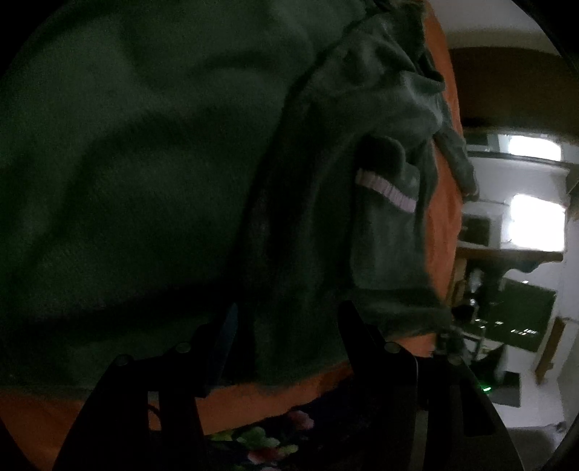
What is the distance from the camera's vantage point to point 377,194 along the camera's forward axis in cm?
19.7

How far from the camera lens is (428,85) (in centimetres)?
22.6

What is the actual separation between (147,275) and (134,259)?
0.041 feet

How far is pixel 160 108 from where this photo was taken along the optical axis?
9.1cm

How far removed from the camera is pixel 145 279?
4.23 inches

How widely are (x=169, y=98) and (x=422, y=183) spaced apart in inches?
12.72

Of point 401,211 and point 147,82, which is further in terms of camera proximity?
point 401,211

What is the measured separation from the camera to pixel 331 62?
0.484 ft

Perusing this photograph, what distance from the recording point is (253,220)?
5.74 inches

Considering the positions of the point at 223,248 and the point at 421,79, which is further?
the point at 421,79

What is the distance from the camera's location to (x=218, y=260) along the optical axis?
13.7 cm

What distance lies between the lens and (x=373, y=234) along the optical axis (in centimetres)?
20.5

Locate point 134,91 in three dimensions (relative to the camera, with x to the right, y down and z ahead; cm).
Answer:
(-8.4, -8.3, 7.7)

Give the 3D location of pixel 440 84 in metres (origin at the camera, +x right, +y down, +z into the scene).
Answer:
(0.255, -0.265, 0.231)

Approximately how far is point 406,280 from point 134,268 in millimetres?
310

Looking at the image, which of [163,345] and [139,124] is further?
[163,345]
